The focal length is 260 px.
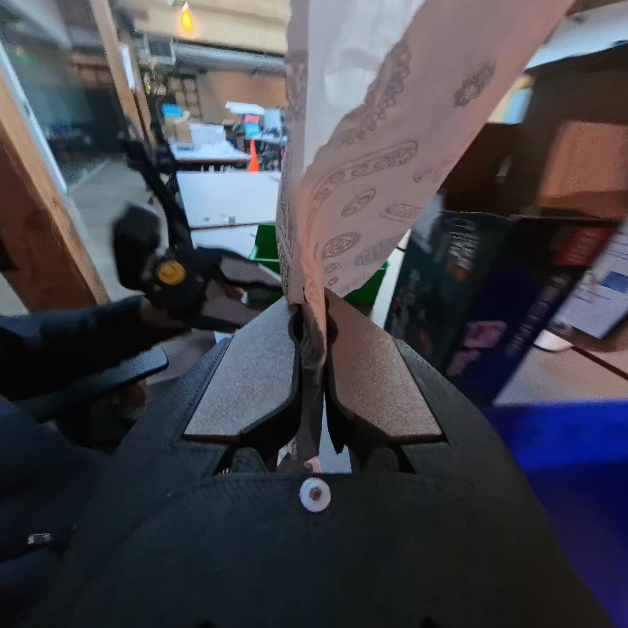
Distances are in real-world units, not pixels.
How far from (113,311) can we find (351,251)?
0.366 meters

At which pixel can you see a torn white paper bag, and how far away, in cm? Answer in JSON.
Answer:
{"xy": [357, 136], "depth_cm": 6.9}

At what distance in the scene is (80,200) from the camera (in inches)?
155.03

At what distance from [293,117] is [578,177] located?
20.5 centimetres

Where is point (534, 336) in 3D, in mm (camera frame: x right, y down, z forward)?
(204, 21, 243)

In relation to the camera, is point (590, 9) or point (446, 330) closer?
point (446, 330)

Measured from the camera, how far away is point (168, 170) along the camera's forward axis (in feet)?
12.081

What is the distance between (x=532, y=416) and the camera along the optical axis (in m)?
0.254

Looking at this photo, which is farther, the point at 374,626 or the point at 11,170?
the point at 11,170

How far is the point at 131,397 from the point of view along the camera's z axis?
1.168 meters

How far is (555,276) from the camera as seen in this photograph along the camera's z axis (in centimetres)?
20.6

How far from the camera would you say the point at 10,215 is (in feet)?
2.371

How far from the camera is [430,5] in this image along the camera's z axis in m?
0.052

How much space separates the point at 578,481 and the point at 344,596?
0.407m

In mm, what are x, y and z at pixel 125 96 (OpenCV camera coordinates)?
(-2804, -3232, 3918)

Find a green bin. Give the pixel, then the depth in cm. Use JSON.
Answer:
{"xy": [268, 252], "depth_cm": 67.1}

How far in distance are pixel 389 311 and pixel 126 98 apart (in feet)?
18.356

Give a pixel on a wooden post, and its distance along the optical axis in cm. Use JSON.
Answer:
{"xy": [44, 221], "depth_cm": 76.0}

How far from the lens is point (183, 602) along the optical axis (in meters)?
0.038

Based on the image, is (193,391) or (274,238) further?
(274,238)
